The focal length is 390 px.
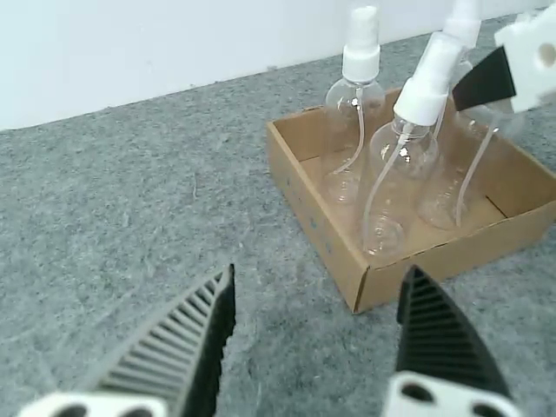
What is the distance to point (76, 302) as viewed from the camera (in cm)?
29.5

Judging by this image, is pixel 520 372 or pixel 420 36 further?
pixel 420 36

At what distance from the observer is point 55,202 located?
36.3 centimetres

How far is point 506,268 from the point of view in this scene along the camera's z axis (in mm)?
295

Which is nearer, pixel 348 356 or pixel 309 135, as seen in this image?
pixel 348 356

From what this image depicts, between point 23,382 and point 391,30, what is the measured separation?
1.819ft

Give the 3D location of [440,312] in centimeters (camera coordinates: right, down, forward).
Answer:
(4.2, 2.6, 10.1)

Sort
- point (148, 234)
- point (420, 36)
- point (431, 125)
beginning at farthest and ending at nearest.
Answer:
1. point (420, 36)
2. point (148, 234)
3. point (431, 125)

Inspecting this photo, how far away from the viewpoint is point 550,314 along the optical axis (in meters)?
0.269

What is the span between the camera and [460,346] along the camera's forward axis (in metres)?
0.089

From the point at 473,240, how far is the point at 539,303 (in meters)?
0.071

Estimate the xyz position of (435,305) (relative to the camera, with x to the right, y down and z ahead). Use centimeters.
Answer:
(4.2, 2.5, 10.3)

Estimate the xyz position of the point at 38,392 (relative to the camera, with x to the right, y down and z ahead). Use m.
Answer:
(-0.155, 0.118, 0.254)

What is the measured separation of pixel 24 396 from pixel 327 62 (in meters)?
0.441

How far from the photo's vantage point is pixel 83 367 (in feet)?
0.862

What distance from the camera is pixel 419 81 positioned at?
8.04 inches

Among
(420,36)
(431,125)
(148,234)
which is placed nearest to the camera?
(431,125)

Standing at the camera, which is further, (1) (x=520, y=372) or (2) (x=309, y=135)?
(2) (x=309, y=135)

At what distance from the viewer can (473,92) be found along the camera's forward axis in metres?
0.210

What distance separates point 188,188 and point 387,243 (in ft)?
0.604

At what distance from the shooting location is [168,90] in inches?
18.95

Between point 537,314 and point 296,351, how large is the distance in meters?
0.167

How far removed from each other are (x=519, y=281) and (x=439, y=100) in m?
0.165
